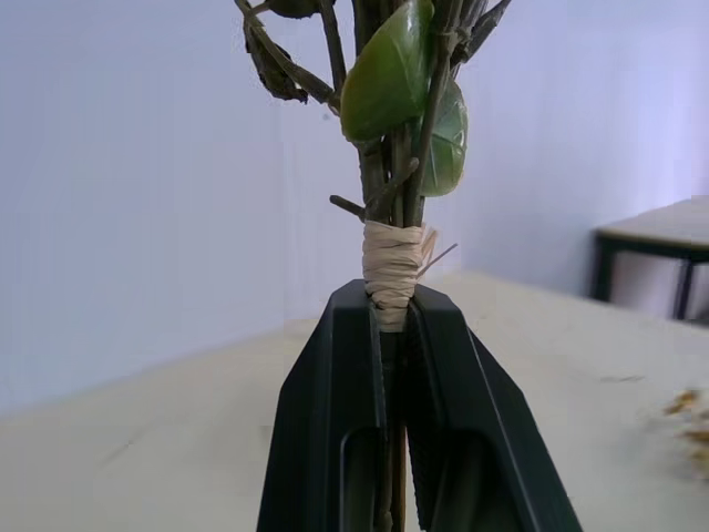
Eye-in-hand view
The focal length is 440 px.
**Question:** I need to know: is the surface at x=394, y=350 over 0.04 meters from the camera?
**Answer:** yes

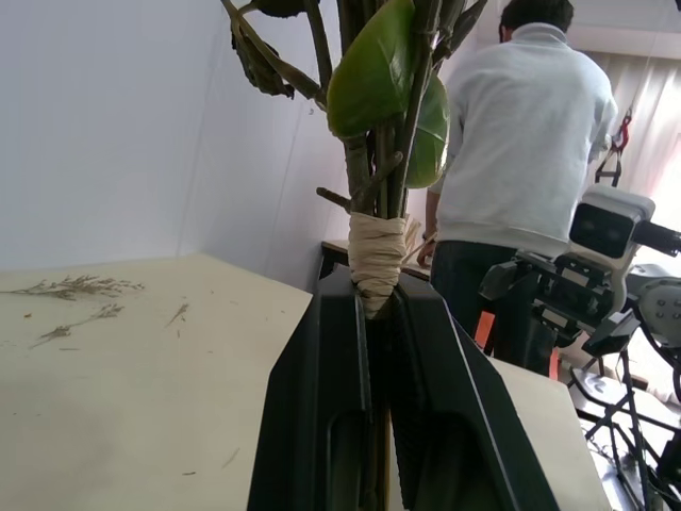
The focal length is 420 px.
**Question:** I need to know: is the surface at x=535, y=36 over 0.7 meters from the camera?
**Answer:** yes

